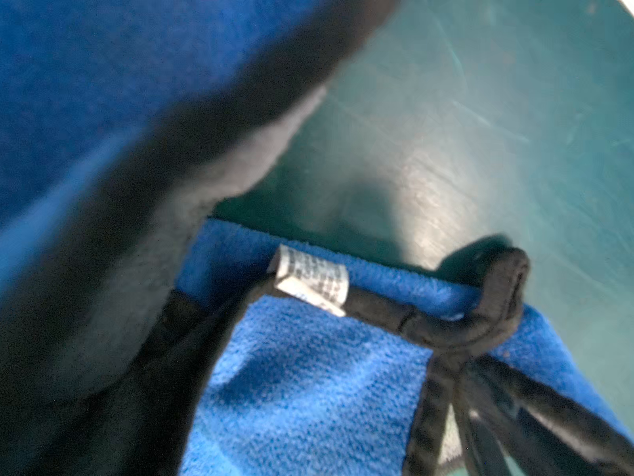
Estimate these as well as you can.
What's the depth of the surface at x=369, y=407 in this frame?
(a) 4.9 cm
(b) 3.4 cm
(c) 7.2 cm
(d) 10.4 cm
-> (d) 10.4 cm
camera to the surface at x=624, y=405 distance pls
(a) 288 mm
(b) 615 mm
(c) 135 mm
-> (c) 135 mm
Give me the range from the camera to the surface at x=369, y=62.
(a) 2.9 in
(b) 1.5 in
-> (a) 2.9 in
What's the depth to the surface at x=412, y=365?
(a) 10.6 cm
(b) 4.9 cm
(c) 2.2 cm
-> (a) 10.6 cm
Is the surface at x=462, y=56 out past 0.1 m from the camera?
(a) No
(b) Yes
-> (a) No
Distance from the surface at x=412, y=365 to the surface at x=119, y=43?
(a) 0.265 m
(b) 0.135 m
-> (b) 0.135 m
